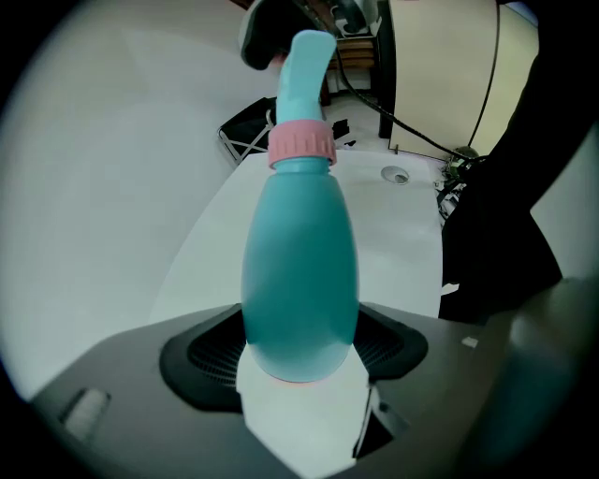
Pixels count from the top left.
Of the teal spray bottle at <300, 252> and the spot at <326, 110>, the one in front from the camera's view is the teal spray bottle at <300, 252>.
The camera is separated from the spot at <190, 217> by 91cm.
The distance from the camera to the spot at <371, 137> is 149cm.
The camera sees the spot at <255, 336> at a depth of 6cm.
